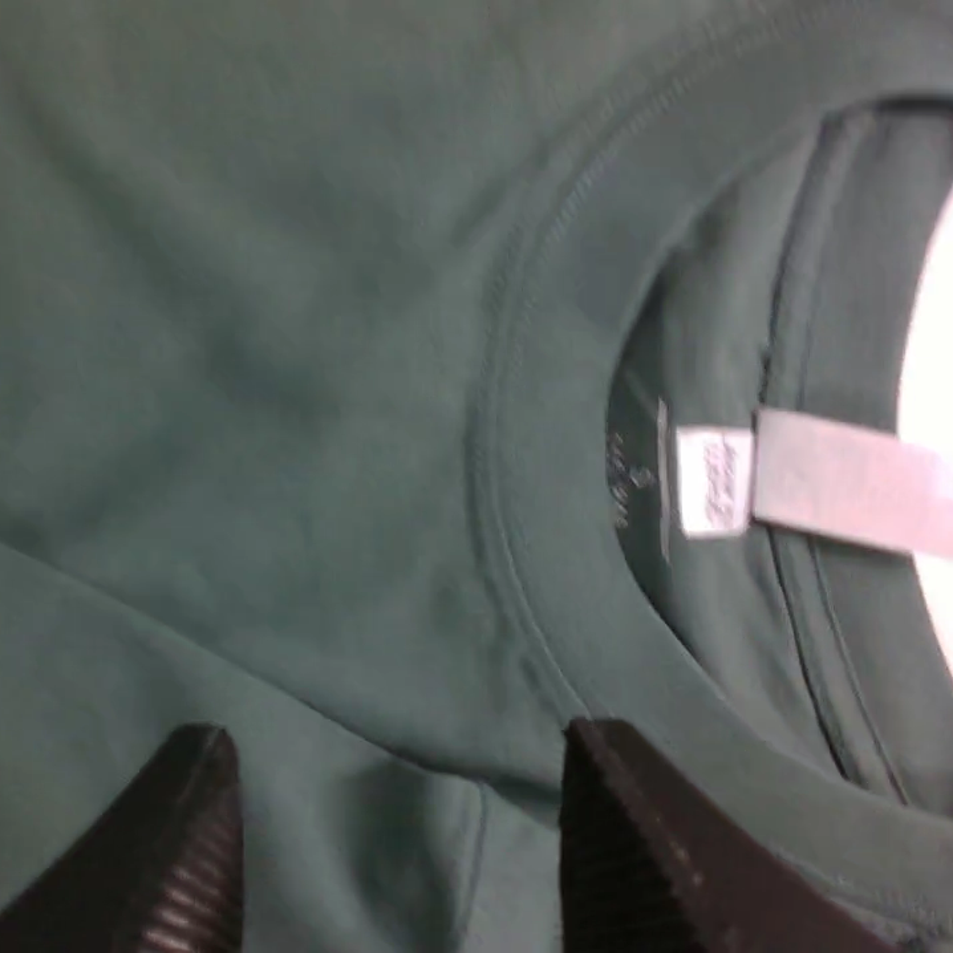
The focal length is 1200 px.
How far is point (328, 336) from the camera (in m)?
0.24
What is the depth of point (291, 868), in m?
0.24
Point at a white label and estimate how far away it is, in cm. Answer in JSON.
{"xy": [716, 450], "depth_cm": 24.3}
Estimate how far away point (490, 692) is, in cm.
24.1
